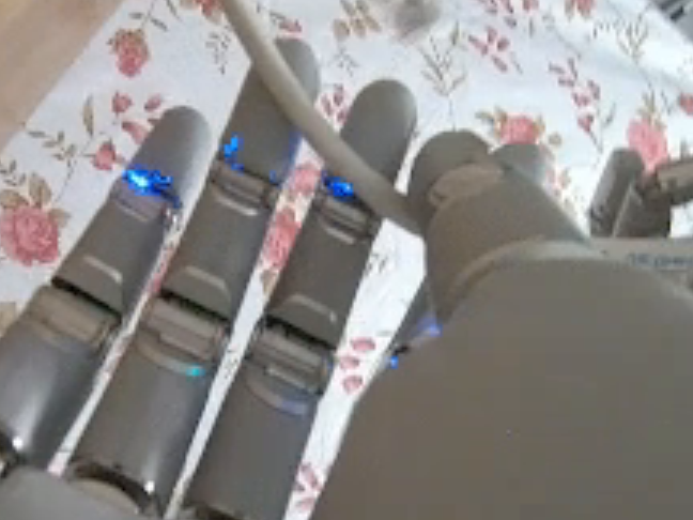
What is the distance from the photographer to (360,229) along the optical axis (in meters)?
0.13

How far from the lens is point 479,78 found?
34.37 inches

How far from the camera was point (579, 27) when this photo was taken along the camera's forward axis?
102.0cm

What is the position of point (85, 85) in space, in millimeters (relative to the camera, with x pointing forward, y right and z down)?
(572, -216, -130)

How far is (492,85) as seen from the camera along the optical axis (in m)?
0.89

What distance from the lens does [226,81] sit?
2.167ft

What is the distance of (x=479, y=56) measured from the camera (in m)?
0.89

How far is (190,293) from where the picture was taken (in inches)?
4.43

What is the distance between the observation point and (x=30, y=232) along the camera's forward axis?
510 millimetres

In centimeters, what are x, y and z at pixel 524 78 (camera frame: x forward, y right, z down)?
(92.2, 19.9, -19.1)

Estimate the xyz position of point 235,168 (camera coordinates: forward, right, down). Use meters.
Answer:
(0.128, -0.021, -0.015)

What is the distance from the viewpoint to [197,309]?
0.11 metres
